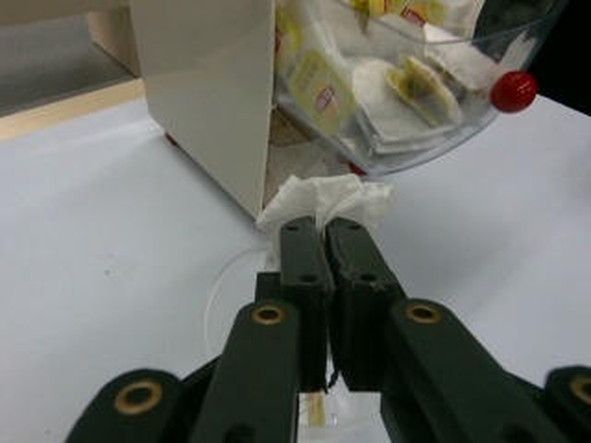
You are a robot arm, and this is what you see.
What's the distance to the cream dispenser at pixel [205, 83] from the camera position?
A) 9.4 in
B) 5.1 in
A) 9.4 in
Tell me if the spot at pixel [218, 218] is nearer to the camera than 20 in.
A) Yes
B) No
A) Yes
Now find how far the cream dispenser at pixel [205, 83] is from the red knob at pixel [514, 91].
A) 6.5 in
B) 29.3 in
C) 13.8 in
A) 6.5 in
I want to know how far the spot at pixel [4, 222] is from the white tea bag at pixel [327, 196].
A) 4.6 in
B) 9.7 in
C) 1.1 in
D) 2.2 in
B) 9.7 in
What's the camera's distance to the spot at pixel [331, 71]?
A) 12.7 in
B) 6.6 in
B) 6.6 in
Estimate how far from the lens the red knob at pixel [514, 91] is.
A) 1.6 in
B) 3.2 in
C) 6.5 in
C) 6.5 in
